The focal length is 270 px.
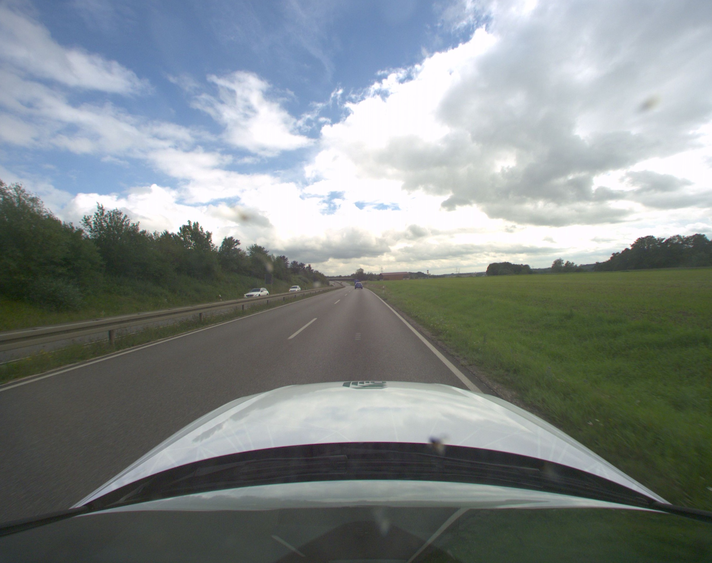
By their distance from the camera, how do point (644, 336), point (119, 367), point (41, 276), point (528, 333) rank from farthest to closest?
point (41, 276)
point (528, 333)
point (644, 336)
point (119, 367)

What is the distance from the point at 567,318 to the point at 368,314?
730cm

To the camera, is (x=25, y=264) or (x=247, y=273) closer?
(x=25, y=264)

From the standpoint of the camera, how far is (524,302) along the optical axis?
1323 cm

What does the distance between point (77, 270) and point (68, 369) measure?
80.9ft

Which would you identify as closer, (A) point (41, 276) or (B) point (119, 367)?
(B) point (119, 367)

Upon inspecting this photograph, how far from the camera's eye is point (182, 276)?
3685 centimetres

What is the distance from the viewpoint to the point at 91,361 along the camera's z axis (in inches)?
221

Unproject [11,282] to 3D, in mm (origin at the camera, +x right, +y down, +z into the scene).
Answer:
(-21152, 127, 16137)

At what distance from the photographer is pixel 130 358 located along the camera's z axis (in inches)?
229

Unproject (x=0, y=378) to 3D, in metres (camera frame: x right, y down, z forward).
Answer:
(-6.43, 1.73, 4.75)

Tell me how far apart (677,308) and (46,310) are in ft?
103

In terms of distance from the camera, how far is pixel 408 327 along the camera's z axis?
28.7 ft

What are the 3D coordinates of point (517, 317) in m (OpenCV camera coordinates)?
(5.80, 1.36, 9.89)

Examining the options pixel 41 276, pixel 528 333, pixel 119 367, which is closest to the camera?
pixel 119 367

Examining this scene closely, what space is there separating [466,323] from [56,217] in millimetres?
26588

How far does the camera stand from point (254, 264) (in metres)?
68.0

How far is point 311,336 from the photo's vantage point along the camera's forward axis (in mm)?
7588

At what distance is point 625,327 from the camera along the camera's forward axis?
635 centimetres

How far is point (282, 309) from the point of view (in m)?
15.5

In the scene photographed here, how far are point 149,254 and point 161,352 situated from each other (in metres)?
27.4

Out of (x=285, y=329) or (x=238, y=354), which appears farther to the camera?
(x=285, y=329)

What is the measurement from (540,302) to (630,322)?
6.46 metres
